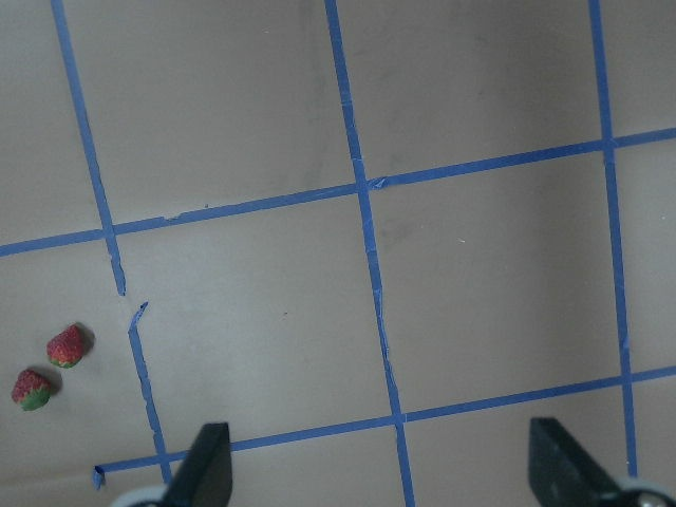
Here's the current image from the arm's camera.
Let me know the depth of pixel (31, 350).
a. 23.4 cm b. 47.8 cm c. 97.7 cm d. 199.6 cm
b
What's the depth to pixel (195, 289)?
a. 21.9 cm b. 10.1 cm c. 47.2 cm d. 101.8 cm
c
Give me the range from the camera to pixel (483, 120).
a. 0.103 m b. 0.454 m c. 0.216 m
b
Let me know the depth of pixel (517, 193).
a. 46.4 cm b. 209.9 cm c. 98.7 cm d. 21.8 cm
a
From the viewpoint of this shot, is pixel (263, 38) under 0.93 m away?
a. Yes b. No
a
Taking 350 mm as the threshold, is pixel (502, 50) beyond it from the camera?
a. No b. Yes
b
